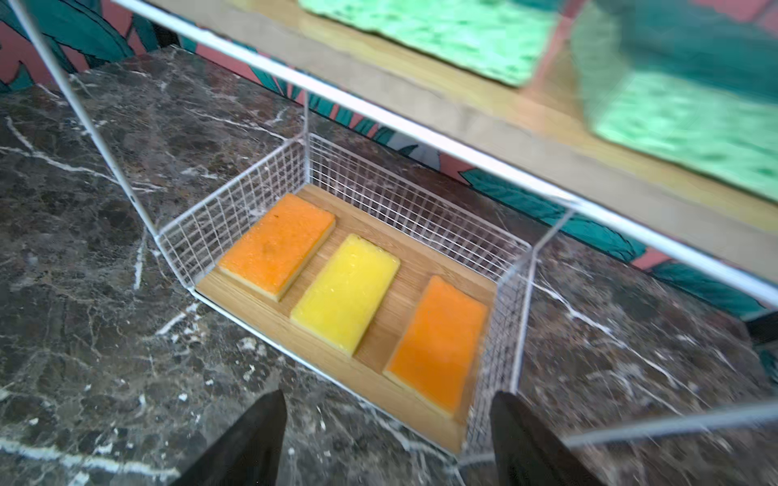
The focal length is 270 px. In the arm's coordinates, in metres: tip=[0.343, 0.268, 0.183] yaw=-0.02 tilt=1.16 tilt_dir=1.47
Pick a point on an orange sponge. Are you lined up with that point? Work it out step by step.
Orange sponge: pixel (278, 246)
Where the gripper would land if it went straight down: (343, 456)
Offset right in the picture ≈ -0.088 m
Offset up in the picture ≈ 0.173 m
Picture right, in the arm's axes = (cos(yaw), sin(yaw)) = (cos(-0.02), sin(-0.02)) = (1.000, -0.020)
Picture up, in the arm's axes = (-sin(yaw), cos(yaw)) = (0.020, 1.000)
Move = offset right × picture right + offset up × picture up = -0.088 × (1.000, -0.020) + 0.173 × (0.020, 1.000) = (-0.085, 0.175) m
Target = tip + move = (0.343, 0.268) + (-0.085, 0.175) = (0.258, 0.443) m
Distance to move = √((-0.085)² + 0.175²) = 0.195 m
Lined up (within 0.02 m)? 0.195 ≥ 0.02, so no
